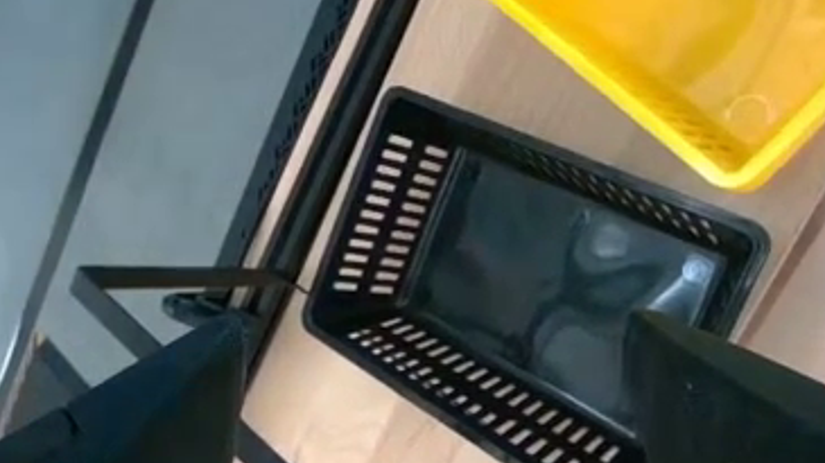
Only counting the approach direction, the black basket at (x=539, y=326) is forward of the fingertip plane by 18.9 centimeters.
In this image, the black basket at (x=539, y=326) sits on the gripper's right.
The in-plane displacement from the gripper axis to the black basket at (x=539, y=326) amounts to 6.6 centimeters right and 9.8 centimeters down.
